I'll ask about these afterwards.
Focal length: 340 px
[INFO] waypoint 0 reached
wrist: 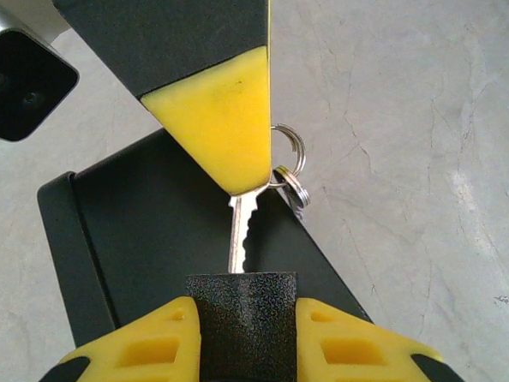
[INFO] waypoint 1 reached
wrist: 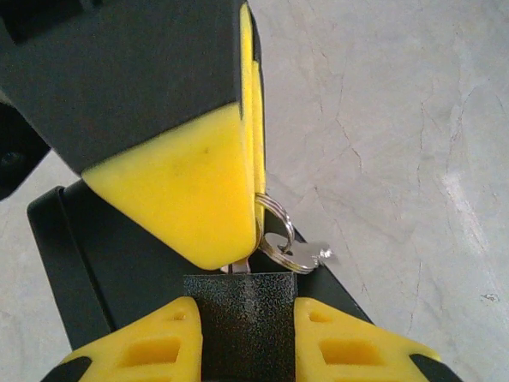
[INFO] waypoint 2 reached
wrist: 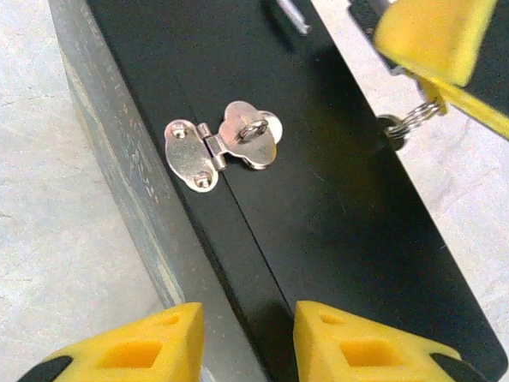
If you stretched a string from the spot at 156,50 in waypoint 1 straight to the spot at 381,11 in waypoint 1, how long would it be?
432 millimeters.

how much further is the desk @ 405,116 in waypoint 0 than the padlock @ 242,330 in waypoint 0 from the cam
248 millimeters.

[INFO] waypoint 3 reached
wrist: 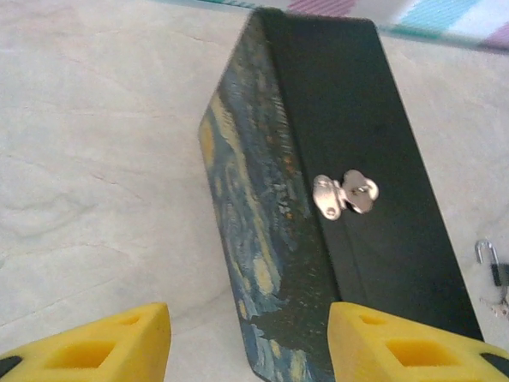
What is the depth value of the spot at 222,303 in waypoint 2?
98 millimeters.

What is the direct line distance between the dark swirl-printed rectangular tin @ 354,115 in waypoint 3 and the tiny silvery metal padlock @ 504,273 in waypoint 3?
376 millimeters.

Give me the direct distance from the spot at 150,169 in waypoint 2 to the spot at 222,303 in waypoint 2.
49 millimeters.

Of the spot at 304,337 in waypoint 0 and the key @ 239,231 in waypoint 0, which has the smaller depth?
The spot at 304,337 in waypoint 0.

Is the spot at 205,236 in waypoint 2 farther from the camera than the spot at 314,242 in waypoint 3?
No.

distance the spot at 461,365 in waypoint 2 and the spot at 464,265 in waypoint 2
352 millimeters.

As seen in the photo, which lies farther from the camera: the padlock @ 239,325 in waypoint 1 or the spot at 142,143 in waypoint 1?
The padlock @ 239,325 in waypoint 1.

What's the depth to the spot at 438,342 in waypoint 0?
243 millimeters.

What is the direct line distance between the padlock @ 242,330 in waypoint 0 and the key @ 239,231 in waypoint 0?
30 millimeters.

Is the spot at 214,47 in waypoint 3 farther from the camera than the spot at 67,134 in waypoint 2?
Yes.

